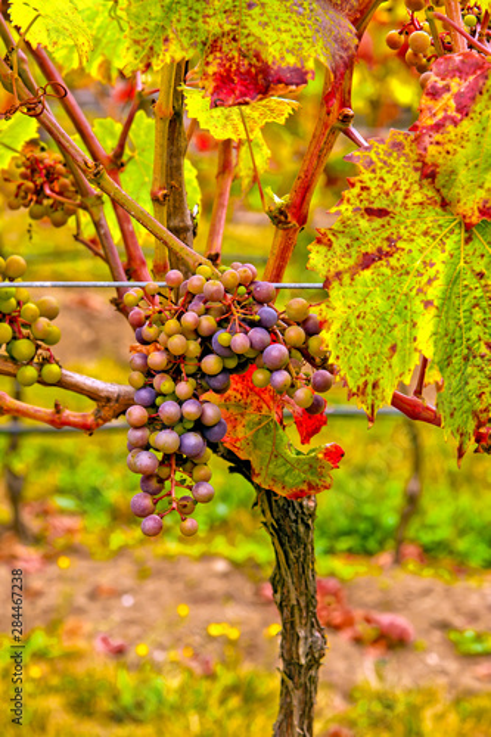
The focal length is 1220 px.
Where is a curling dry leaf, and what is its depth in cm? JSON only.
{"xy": [406, 289], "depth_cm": 67.5}
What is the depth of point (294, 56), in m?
0.634
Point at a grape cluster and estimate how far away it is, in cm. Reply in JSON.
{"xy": [204, 363], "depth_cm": 68.3}
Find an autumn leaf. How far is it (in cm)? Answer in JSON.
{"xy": [272, 442], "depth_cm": 74.9}
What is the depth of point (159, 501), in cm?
70.9
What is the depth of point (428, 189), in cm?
67.1
